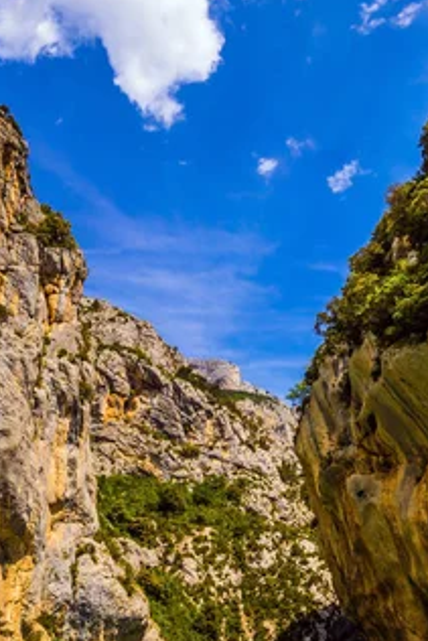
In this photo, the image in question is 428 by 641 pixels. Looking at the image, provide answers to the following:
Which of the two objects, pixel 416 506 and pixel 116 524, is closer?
pixel 416 506

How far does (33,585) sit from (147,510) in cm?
2784

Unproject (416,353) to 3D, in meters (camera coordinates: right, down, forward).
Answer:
(7.17, 1.22, 25.11)

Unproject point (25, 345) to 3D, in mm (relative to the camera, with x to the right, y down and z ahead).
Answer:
(-14619, 2003, 53515)

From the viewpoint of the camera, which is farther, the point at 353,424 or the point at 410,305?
the point at 353,424

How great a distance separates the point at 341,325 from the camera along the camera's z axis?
110 feet

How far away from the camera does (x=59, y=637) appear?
48007 millimetres

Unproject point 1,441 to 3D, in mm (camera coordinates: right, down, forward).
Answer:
(-14884, 8455, 47906)

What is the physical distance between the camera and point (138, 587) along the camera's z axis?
57.3 m

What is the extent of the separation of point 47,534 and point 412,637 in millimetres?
28451

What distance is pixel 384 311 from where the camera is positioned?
27.8 metres

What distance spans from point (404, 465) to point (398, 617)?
33.9ft

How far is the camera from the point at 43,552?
49.9 meters

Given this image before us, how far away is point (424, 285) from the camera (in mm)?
25351

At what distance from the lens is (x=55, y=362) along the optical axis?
57.3 meters

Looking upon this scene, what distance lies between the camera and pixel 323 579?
74458mm

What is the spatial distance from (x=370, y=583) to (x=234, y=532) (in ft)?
136

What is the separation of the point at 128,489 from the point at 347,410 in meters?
47.5

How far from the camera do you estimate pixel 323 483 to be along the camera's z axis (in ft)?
125

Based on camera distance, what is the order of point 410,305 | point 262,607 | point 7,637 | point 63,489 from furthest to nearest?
1. point 262,607
2. point 63,489
3. point 7,637
4. point 410,305

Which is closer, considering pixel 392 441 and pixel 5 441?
pixel 392 441

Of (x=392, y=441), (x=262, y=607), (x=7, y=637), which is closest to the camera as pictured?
(x=392, y=441)

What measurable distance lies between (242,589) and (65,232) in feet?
130
